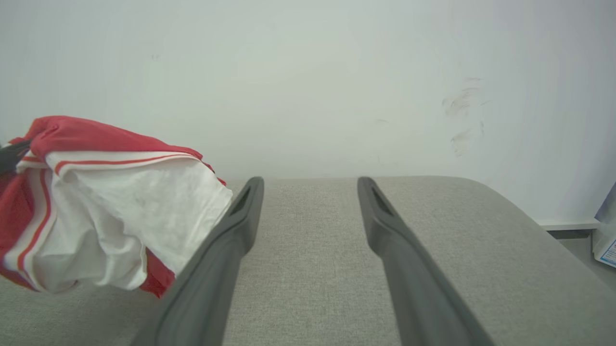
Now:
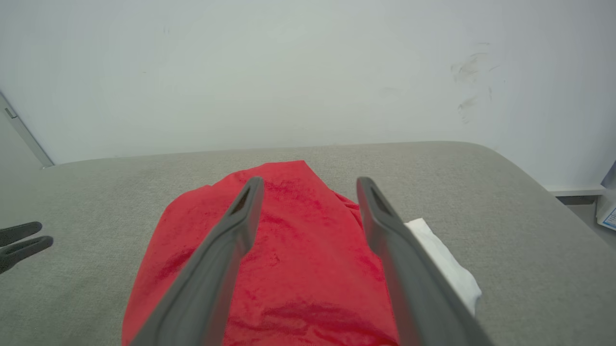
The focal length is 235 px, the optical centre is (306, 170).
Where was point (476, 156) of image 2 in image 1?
[473, 194]
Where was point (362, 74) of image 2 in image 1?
[354, 106]
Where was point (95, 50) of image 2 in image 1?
[79, 71]
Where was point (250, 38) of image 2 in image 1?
[241, 66]
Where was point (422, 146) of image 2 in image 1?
[416, 182]
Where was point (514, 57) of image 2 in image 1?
[505, 93]
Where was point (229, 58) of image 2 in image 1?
[218, 85]
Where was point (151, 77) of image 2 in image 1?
[136, 101]
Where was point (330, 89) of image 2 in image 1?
[322, 119]
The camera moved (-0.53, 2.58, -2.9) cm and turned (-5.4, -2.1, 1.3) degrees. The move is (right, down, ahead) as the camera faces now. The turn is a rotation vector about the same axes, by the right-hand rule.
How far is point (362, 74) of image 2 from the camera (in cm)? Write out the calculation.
Match in image 1: (354, 106)
Lens distortion: small
Without the rotation = (354, 106) rotated by (5.4, 2.1, -1.3) degrees = (363, 80)
Shift in y = 80 - 74 = 6 px, too small to triangulate
Depth ≈ 59.8 cm
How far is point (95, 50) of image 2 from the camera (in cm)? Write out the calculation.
Match in image 1: (79, 71)
Lens distortion: too large to triangulate
Depth ≈ 60.7 cm
